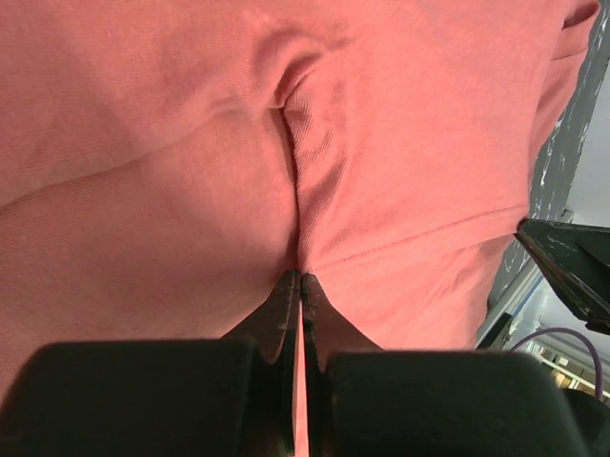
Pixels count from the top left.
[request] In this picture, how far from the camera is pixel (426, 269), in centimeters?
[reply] 23.2
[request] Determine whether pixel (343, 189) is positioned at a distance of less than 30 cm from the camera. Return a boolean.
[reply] true
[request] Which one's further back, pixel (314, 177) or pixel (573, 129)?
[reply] pixel (573, 129)
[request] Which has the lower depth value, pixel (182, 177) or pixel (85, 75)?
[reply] pixel (85, 75)
